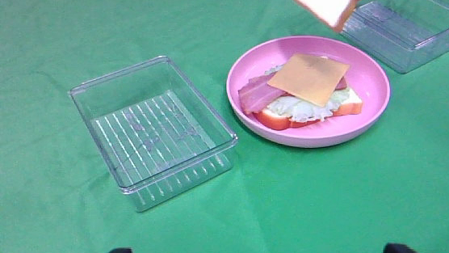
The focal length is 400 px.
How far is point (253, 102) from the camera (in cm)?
50.6
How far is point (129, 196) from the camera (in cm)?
40.2
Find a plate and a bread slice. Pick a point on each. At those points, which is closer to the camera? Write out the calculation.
Plate: pixel (367, 78), depth ≈ 54.6 cm
Bread slice: pixel (333, 8), depth ≈ 41.2 cm
Depths: 41.2 < 54.6
Closer: bread slice
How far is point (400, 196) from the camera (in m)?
0.44
